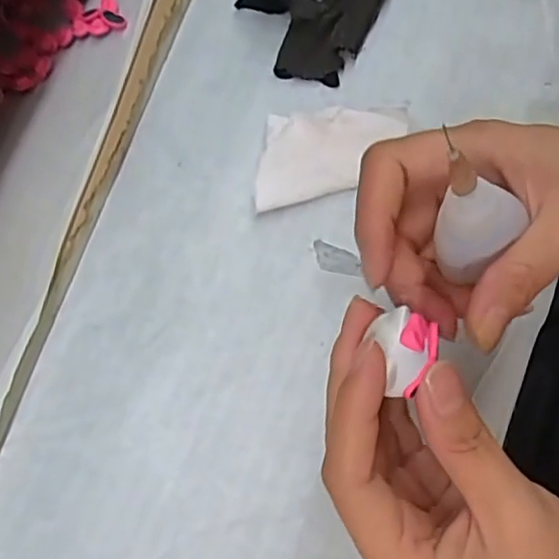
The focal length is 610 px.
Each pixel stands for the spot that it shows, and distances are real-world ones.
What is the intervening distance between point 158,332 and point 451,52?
0.213 meters

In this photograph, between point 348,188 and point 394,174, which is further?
point 348,188

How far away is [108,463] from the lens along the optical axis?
293 mm

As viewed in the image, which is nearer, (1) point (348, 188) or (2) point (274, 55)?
(1) point (348, 188)

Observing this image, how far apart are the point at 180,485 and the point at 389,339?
0.156 meters

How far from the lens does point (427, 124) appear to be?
0.320 meters

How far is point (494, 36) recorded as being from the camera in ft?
1.079

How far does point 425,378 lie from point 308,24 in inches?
8.85

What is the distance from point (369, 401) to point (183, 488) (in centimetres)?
15.4

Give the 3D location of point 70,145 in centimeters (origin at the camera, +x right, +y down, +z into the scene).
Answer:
(-10.2, -6.6, 33.3)

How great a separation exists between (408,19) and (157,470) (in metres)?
0.270

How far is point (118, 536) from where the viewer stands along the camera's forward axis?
0.925 feet

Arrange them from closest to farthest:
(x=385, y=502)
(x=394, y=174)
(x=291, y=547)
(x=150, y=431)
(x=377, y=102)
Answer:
(x=385, y=502) < (x=394, y=174) < (x=291, y=547) < (x=150, y=431) < (x=377, y=102)

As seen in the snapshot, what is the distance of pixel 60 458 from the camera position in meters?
0.298

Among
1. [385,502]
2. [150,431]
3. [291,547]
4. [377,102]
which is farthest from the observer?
[377,102]

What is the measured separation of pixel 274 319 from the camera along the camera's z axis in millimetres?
300

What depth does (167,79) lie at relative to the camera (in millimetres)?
356

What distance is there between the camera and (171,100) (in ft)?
1.147

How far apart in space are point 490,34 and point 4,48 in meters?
0.257

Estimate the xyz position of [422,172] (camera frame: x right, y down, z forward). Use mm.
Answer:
(45, -33, 189)

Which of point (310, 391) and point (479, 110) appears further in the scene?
point (479, 110)

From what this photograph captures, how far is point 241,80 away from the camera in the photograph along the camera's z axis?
347mm

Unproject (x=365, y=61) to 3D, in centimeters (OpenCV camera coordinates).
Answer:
(4.8, -11.7, 33.7)
